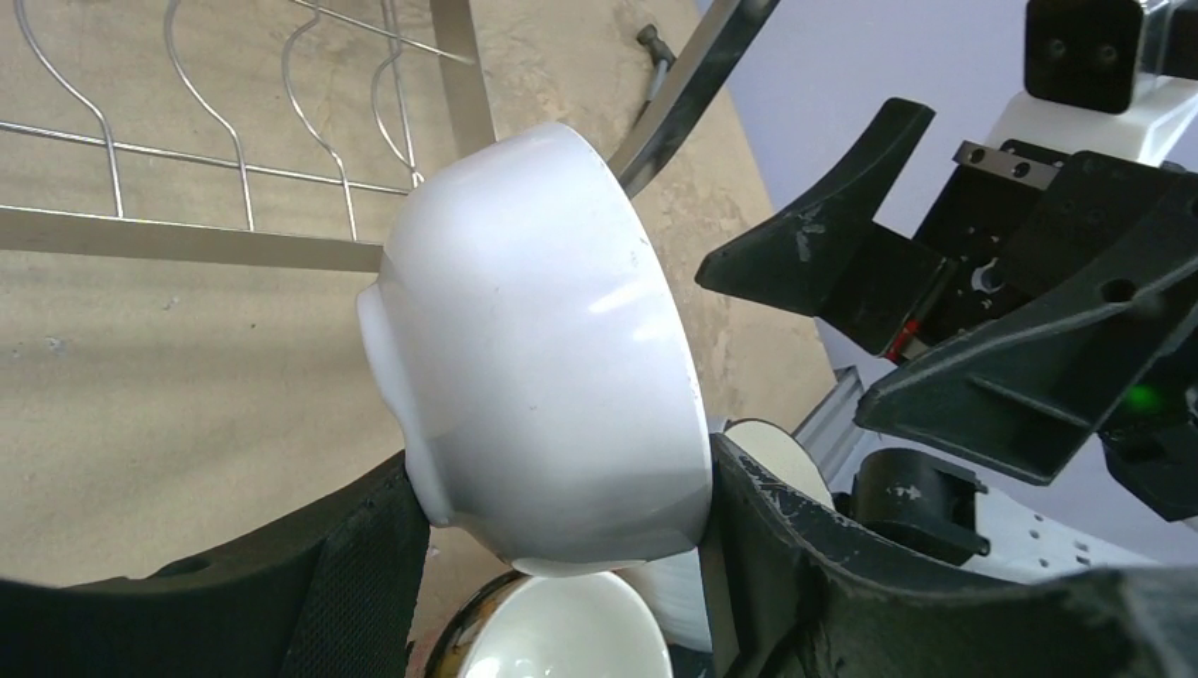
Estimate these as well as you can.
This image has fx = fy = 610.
* **the white bowl located at (530, 353) width across:** 5.6 cm
* **the white bowl located at (530, 353) maximum length:** 8.6 cm
